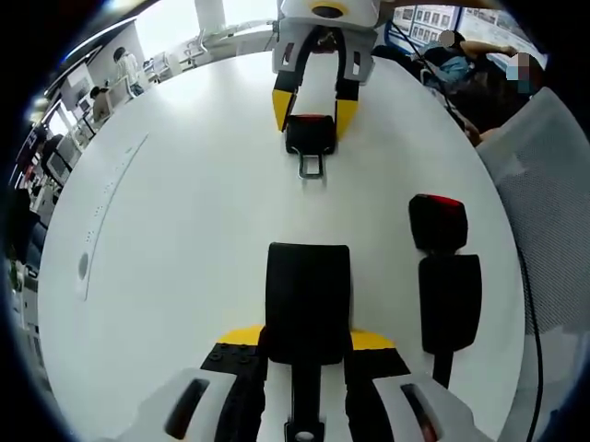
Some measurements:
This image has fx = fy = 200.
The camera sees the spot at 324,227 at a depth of 15.3 centimetres.
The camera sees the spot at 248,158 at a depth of 18.2 centimetres.
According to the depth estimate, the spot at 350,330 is 12.3 centimetres from the camera.
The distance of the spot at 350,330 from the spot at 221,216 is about 13.6 centimetres.
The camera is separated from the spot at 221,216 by 15.6 centimetres.
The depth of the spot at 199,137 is 20.1 centimetres.
